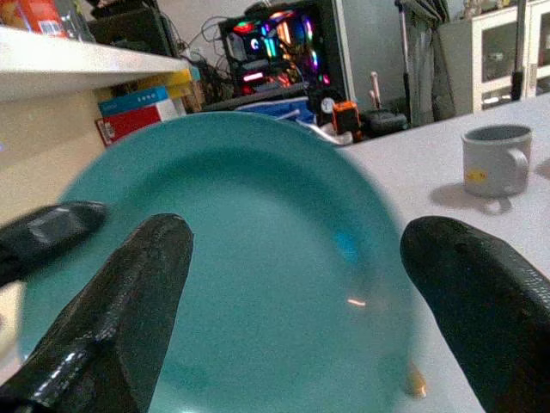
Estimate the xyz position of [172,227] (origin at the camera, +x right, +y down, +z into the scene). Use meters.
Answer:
(-0.027, 0.007, 0.091)

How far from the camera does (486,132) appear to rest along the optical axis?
0.47 m

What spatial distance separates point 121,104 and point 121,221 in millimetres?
701

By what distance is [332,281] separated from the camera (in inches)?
7.55

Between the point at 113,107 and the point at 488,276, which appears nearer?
the point at 488,276

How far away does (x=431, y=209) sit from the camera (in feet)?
1.49

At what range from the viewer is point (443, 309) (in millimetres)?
84

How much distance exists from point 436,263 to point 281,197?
0.13 m

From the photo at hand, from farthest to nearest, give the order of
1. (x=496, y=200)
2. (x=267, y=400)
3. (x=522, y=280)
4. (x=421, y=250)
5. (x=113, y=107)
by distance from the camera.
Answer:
(x=113, y=107), (x=496, y=200), (x=267, y=400), (x=421, y=250), (x=522, y=280)

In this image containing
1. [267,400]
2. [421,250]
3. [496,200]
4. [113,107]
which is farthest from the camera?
[113,107]

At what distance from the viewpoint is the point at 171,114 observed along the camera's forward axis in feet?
2.84

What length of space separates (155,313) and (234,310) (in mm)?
124

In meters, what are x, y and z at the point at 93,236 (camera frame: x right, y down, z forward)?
(-0.103, 0.019, 0.195)

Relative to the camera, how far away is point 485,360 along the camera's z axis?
0.07 metres

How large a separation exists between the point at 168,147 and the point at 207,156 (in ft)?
0.08

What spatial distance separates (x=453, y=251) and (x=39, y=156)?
650mm

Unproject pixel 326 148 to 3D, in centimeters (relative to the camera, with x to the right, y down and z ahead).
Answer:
(2.9, -3.0, 19.2)

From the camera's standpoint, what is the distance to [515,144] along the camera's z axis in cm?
41.5

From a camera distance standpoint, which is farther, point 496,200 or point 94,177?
point 496,200

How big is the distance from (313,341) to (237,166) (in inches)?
4.20

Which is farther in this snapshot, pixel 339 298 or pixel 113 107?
pixel 113 107

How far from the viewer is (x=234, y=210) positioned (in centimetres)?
20.5

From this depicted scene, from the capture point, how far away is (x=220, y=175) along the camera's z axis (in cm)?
20.8
